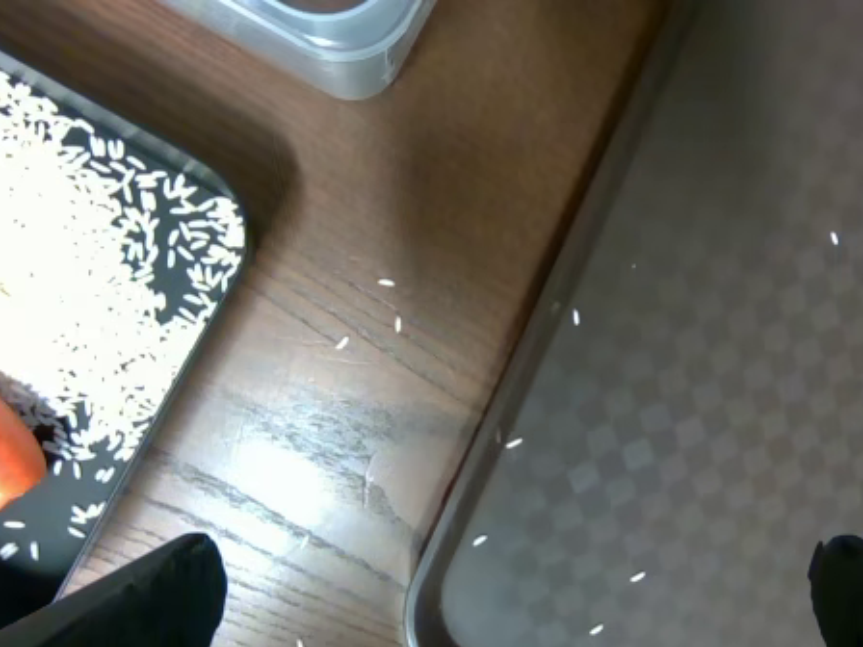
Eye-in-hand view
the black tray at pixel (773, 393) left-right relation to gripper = right
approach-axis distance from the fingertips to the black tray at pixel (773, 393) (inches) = 6.5
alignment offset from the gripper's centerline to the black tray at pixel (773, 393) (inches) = 4.3 right and 2.6 down
